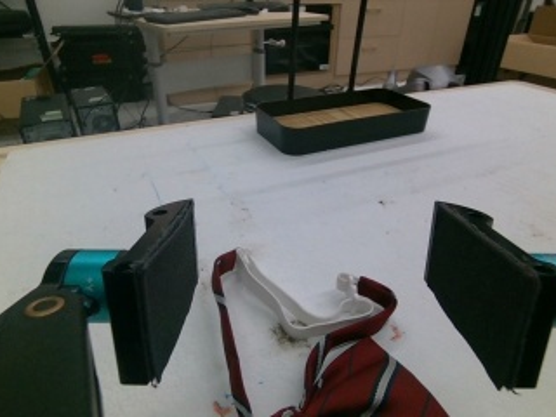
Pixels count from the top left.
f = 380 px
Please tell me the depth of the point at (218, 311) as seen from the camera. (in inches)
Around 8 in.
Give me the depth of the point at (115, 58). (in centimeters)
I'd estimate 251 cm.
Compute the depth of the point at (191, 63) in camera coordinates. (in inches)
Estimated at 74 in.
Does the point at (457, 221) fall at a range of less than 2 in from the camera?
No.
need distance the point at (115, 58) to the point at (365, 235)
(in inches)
107 in or so.
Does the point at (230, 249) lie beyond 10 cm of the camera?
Yes.
